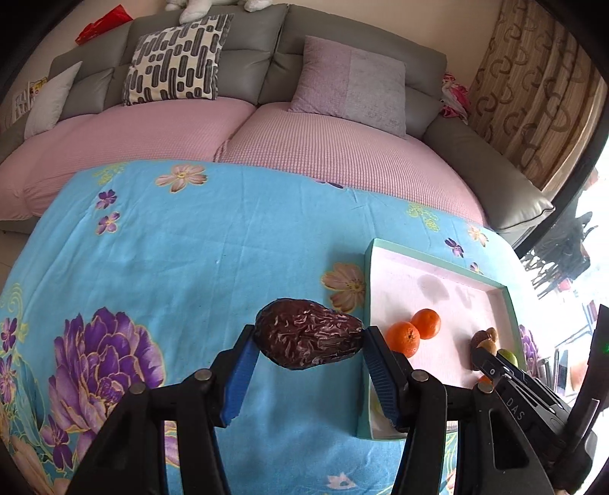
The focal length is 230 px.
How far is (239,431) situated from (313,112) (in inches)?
30.53

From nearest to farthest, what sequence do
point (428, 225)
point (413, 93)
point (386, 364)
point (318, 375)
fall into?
1. point (386, 364)
2. point (318, 375)
3. point (428, 225)
4. point (413, 93)

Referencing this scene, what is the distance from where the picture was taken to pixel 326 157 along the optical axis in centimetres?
45.4

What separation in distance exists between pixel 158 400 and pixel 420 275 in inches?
12.90

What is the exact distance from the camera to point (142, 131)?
397 millimetres

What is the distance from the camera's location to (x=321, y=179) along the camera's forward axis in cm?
43.1

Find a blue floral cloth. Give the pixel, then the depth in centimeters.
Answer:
[190,248], 25.0 centimeters

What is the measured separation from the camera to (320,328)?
10.5cm

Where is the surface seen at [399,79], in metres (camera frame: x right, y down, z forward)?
(0.332, -0.694, 0.604)

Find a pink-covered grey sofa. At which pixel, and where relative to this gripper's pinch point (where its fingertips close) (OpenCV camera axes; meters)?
(267, 133), offset (-0.097, -0.347, 0.342)

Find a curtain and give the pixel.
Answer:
(533, 95)

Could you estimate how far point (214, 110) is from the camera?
1.774 ft

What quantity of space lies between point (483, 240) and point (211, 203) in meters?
0.559

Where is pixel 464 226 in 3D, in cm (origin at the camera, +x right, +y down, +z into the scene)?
(35.2, -9.4, 43.7)

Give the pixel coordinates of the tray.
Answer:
(371, 281)

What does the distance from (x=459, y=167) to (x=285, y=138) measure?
61.6 cm

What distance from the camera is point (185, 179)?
0.312 meters

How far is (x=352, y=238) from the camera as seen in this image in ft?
1.053

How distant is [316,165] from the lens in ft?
1.438

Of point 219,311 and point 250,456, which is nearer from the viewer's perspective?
point 250,456

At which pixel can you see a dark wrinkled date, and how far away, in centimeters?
[308, 333], 10.3 centimeters

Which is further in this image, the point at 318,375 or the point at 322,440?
the point at 318,375
